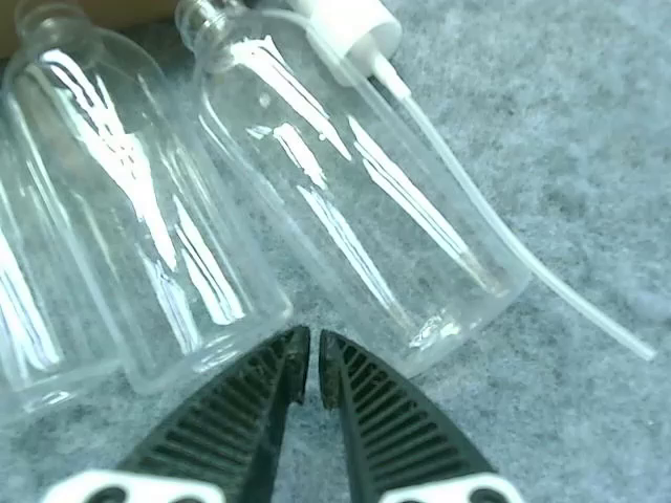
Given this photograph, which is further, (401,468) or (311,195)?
(311,195)

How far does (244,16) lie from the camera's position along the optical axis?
14.8 centimetres

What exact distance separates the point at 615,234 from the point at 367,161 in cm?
7.4

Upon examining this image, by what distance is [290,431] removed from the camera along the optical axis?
0.132 metres

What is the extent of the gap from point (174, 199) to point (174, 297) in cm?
2.9

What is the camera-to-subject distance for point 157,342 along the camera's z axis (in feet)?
0.451

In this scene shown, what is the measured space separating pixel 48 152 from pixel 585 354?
0.169 m

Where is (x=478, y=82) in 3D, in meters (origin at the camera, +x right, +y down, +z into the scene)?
(0.039, -0.051, 0.143)

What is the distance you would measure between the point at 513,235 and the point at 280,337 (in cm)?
7.2

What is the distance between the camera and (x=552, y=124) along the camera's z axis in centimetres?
14.0

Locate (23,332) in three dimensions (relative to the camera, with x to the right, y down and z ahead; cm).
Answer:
(-9.5, 2.4, 13.9)

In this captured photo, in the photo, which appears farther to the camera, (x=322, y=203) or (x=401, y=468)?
(x=322, y=203)

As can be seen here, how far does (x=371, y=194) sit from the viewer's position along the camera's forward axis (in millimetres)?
140

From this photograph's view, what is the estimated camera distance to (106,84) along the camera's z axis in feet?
0.485

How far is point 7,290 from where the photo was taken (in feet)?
0.464

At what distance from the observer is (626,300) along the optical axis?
0.132 m

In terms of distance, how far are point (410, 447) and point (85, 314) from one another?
0.104m

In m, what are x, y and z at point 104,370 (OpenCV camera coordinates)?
(-0.070, 0.034, 0.137)

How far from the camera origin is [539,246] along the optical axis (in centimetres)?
13.5

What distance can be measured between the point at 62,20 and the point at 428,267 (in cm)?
12.9
